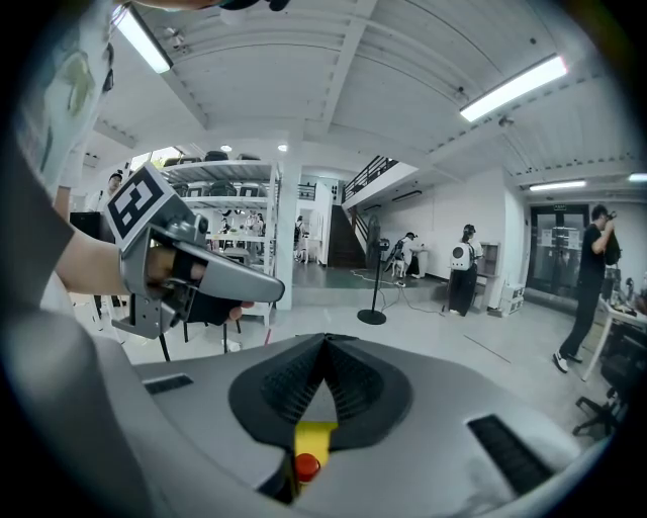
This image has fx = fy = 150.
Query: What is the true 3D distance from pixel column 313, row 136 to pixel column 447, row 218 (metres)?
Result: 3.587 metres
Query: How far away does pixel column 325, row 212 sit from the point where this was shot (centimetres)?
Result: 448.9 centimetres
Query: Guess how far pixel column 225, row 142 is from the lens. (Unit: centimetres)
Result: 518.0 centimetres
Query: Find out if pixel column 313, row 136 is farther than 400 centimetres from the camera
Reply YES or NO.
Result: NO
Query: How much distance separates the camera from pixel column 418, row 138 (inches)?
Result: 76.0 inches
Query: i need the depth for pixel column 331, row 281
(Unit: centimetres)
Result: 286.6 centimetres
